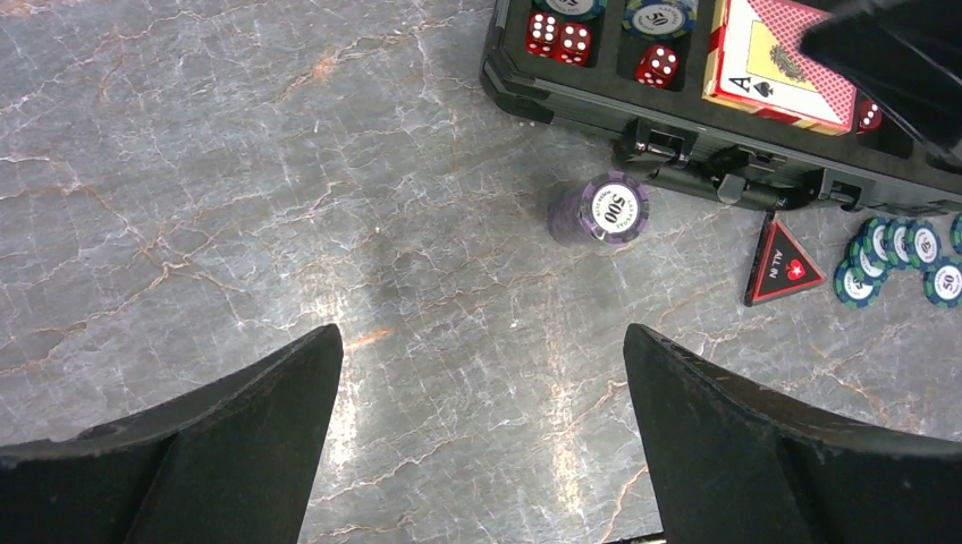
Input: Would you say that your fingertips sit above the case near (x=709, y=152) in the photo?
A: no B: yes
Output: A
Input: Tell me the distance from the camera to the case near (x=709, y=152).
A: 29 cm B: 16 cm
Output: A
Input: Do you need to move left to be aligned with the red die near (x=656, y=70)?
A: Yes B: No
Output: B
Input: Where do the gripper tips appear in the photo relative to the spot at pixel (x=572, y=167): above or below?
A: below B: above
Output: A
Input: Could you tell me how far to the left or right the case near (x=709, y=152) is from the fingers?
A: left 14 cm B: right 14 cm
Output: B
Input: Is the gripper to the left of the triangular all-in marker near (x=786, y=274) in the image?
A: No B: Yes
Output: B
